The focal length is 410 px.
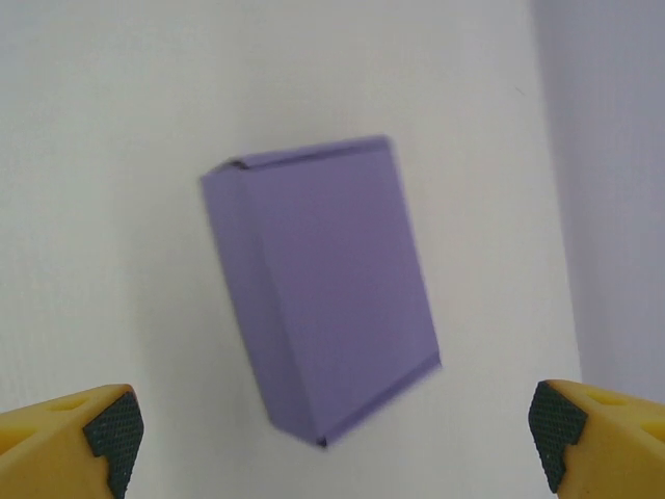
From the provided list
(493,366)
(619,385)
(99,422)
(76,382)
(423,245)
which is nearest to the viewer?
(99,422)

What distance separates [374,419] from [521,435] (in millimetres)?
196

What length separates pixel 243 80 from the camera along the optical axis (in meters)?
0.236

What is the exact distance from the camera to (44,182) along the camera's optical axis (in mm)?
173

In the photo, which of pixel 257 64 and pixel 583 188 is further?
pixel 583 188

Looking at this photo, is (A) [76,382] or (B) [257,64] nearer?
(A) [76,382]

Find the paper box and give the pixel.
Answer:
[322, 286]

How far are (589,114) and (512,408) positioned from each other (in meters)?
0.317

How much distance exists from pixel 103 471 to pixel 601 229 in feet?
1.628

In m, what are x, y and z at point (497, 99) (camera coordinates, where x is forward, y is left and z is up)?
(0.396, -0.160, 0.147)

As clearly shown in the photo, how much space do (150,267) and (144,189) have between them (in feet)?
0.126

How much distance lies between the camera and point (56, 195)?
175mm

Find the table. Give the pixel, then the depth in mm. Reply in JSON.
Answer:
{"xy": [104, 208], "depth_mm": 187}

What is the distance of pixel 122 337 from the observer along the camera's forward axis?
0.616ft

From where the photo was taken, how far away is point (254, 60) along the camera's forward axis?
0.241 m

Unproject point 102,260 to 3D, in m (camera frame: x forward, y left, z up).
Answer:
(0.185, 0.107, -0.005)

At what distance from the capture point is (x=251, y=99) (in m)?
0.239

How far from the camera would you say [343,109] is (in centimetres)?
28.2

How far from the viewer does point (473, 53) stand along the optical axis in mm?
376
